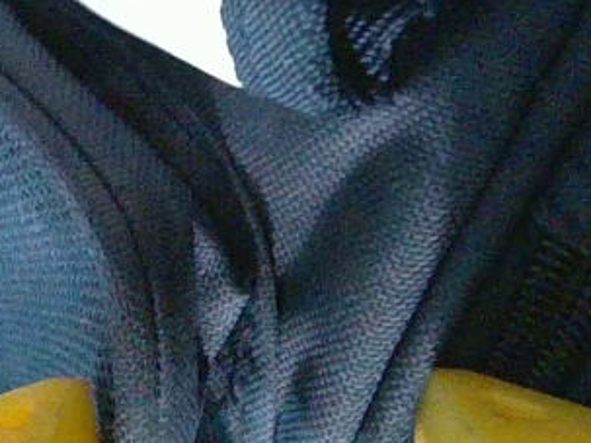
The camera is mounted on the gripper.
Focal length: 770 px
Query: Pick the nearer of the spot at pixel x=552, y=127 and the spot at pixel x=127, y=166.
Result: The spot at pixel x=552, y=127, by the look of it.
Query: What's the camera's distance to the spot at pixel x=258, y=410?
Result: 11.0 cm or so.
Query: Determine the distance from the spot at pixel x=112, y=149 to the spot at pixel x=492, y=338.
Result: Close to 5.5 cm.
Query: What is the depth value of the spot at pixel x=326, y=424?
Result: 10.1 cm or so.
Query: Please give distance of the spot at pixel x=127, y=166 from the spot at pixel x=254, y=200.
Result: About 1.8 cm apart.
